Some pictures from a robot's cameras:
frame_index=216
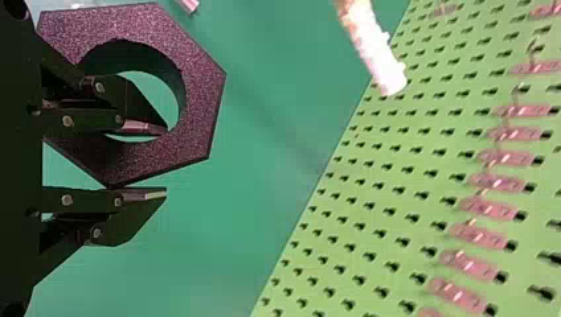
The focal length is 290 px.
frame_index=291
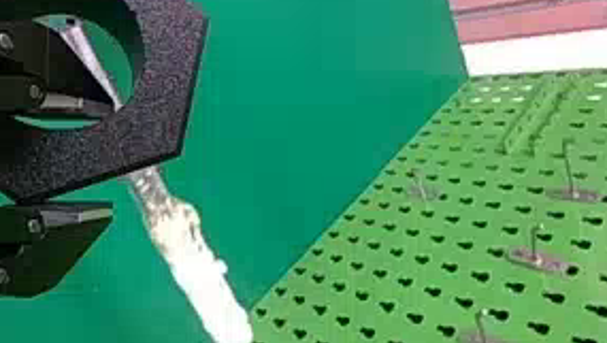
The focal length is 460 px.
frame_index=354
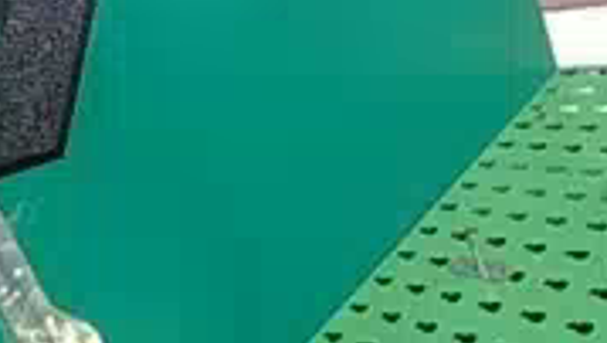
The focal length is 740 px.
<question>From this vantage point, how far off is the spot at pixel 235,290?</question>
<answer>78.6 centimeters.</answer>
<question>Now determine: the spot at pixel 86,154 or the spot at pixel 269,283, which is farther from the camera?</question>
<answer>My answer is the spot at pixel 269,283.</answer>
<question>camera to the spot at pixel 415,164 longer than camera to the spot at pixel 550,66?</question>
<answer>No</answer>
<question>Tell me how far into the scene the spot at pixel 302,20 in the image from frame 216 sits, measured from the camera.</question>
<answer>I'd estimate 68.2 centimeters.</answer>
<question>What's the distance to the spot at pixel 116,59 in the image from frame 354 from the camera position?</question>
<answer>Depth: 68.1 centimeters.</answer>
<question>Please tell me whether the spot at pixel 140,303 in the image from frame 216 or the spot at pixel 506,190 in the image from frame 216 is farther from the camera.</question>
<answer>The spot at pixel 140,303 in the image from frame 216, it's more distant.</answer>
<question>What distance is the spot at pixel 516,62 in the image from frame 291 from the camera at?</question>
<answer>Approximately 141.7 centimeters.</answer>
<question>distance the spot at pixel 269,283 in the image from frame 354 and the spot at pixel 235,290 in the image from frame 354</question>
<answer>Somewhere around 4.7 centimeters.</answer>
